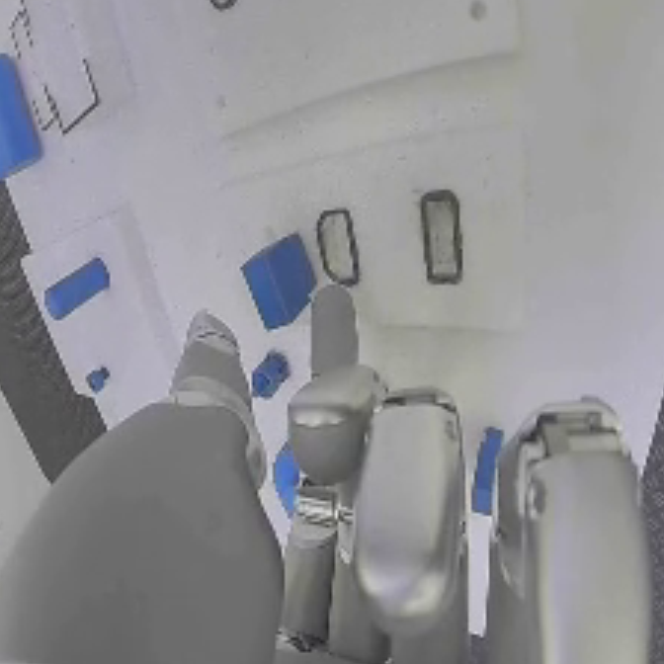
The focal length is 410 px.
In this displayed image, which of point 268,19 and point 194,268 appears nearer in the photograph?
point 268,19

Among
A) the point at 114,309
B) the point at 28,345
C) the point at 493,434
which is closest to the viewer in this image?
the point at 493,434

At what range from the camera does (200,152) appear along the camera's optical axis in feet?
0.523

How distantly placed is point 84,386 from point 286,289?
0.222 m

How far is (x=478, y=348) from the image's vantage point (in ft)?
0.459

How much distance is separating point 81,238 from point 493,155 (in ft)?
0.699

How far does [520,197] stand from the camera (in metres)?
0.115

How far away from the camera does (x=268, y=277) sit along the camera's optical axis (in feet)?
0.448

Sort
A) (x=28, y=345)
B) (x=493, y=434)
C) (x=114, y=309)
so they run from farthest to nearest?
(x=28, y=345) > (x=114, y=309) > (x=493, y=434)

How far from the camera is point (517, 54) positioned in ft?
0.333

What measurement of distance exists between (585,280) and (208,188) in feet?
0.469

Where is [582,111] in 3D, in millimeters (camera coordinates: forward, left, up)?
(100, -71, 51)

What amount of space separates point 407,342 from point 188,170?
4.27 inches

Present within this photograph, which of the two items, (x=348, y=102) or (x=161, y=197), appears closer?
(x=348, y=102)

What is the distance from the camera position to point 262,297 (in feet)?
0.458

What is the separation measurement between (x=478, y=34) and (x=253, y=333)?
13.4 centimetres

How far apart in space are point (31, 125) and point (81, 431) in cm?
25.6

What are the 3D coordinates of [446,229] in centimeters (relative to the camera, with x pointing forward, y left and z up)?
(12.7, -3.6, 2.6)

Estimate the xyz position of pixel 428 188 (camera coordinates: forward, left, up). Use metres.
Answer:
(0.125, -0.030, 0.036)

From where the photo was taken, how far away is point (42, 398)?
37.2cm

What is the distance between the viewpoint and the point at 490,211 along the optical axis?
11.9 centimetres

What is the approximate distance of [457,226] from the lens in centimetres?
12.4

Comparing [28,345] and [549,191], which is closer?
[549,191]
